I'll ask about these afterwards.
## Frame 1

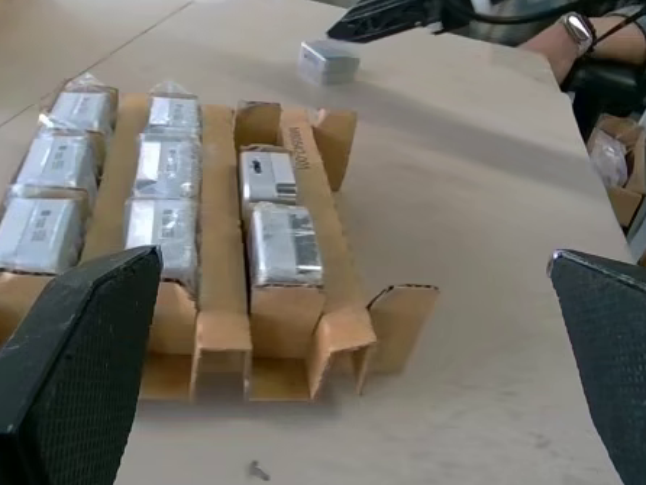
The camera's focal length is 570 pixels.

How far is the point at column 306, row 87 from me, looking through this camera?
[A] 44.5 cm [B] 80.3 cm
[A]
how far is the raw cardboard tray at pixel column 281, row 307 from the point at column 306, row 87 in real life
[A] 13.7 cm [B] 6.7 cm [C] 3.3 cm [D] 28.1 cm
[D]
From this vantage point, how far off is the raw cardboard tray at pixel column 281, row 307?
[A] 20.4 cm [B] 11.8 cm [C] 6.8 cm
[A]
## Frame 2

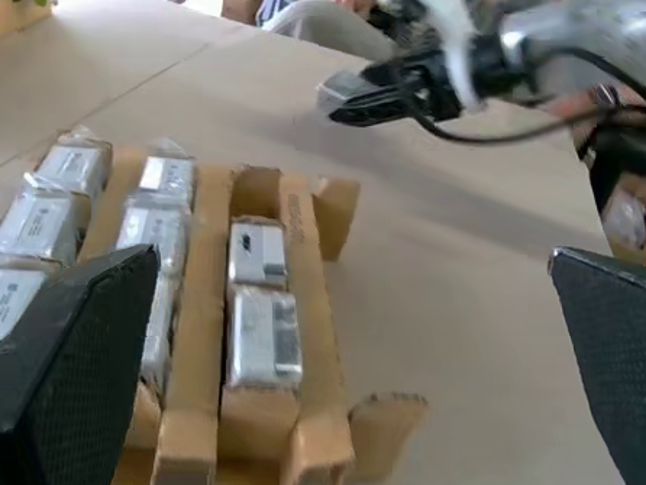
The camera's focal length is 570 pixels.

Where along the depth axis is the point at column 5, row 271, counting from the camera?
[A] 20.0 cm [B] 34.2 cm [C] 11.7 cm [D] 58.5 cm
[A]
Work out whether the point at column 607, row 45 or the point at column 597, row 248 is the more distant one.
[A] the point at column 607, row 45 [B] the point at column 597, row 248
[B]
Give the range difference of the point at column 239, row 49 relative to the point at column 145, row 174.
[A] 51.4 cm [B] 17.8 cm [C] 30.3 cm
[C]
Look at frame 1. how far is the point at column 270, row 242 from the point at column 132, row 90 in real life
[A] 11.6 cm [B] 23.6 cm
[B]
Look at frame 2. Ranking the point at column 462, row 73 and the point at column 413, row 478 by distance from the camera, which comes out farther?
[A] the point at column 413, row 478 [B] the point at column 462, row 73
[B]
